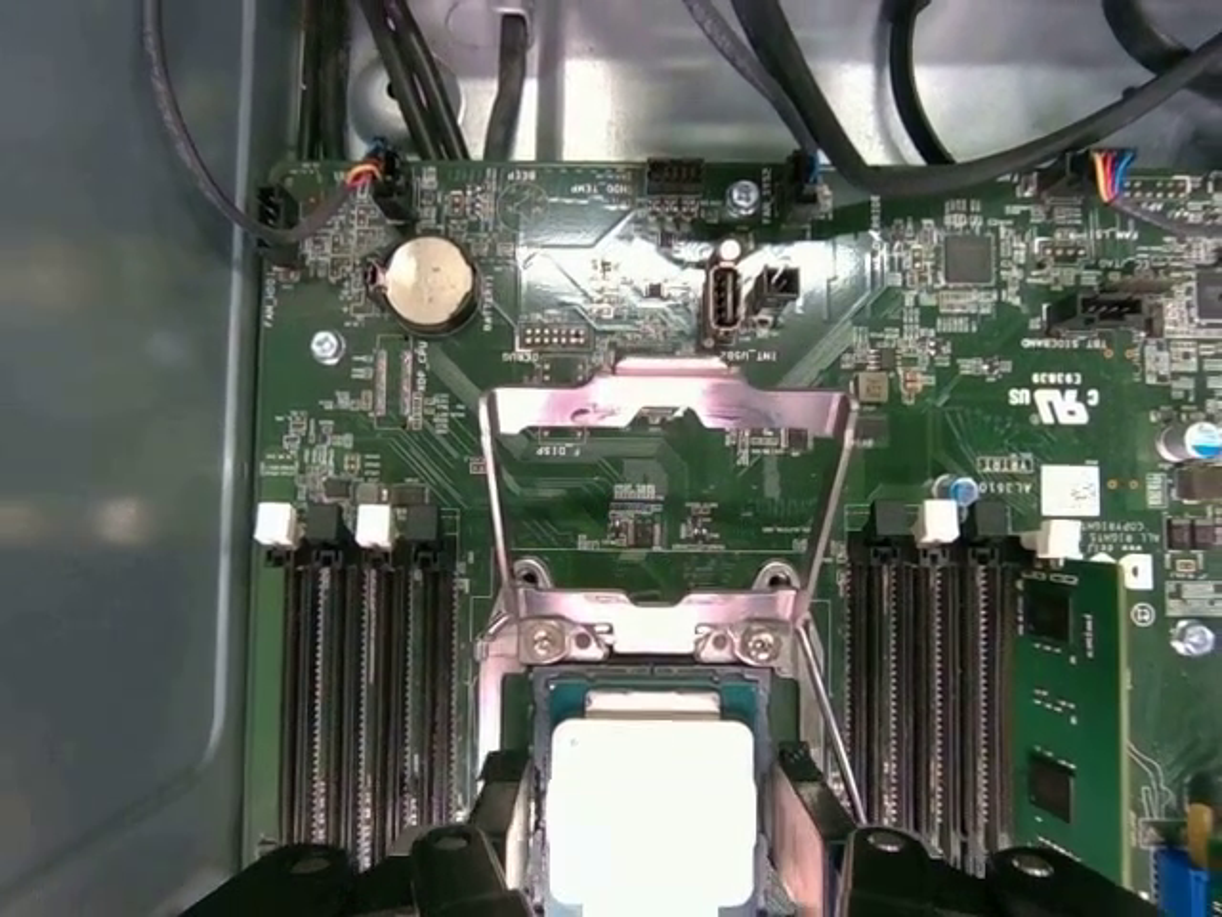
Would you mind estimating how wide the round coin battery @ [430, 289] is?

2.0 centimeters

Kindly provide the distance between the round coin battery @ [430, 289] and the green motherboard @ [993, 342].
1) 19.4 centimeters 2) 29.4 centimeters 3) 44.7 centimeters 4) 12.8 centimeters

4

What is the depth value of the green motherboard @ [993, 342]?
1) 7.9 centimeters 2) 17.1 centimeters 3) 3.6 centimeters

2

